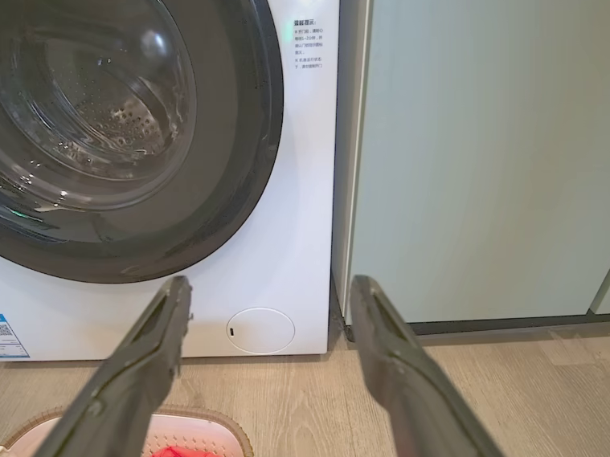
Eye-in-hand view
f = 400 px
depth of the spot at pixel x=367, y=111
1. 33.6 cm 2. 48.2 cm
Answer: 2.
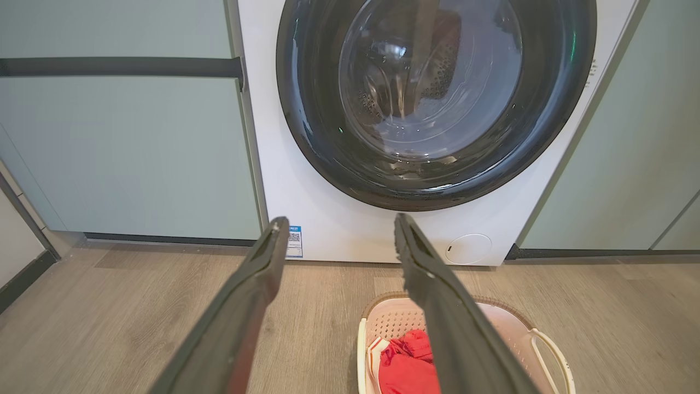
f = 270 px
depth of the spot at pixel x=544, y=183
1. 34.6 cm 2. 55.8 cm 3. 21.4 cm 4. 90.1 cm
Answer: 2.
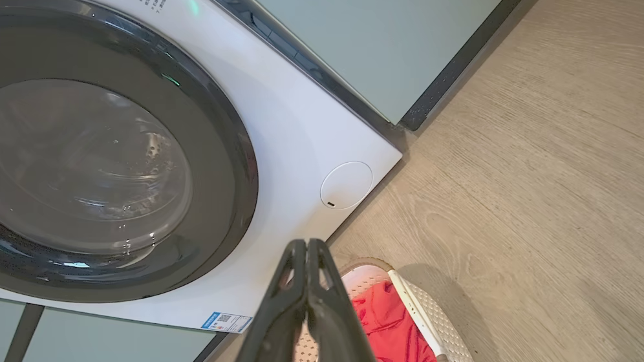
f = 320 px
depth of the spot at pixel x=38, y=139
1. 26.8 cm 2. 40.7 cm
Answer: 2.
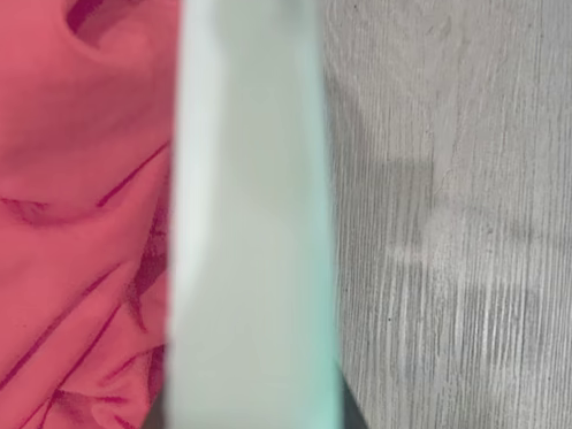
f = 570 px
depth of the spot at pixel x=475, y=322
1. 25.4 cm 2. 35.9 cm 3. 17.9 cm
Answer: 2.
